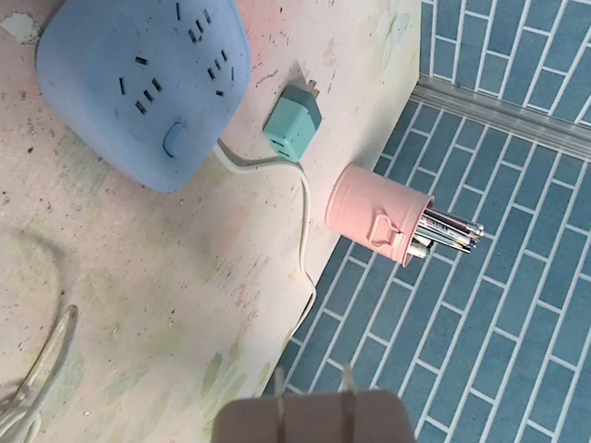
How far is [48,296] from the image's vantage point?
0.791 feet

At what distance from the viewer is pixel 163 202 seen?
290 millimetres

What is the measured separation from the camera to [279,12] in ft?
1.044

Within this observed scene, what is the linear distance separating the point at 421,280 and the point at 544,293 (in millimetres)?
177

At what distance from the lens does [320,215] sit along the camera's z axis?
1.847ft

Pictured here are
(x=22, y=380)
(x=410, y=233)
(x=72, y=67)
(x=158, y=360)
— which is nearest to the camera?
(x=72, y=67)

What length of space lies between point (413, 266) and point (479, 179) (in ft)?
0.574

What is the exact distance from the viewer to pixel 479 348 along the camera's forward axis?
64.5cm

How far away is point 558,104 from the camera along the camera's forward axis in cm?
65.4

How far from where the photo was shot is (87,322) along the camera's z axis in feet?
0.904

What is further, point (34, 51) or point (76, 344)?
point (76, 344)

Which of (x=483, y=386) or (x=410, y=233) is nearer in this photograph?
(x=410, y=233)

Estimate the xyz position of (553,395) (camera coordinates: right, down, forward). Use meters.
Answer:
(0.356, 0.223, 0.601)

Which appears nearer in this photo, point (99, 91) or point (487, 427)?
point (99, 91)

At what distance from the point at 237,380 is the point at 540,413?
0.413 m

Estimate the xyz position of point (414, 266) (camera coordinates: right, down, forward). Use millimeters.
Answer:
(191, 69, 708)

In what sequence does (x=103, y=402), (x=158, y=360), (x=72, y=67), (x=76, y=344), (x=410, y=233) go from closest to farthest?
(x=72, y=67)
(x=76, y=344)
(x=103, y=402)
(x=158, y=360)
(x=410, y=233)

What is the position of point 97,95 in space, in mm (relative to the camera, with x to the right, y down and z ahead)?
(-79, -47, 181)

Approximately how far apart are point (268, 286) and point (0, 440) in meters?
0.287

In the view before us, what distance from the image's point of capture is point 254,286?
0.467m

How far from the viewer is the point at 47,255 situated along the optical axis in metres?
0.230

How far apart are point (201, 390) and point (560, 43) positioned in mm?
586

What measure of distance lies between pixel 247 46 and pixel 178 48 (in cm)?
5.4
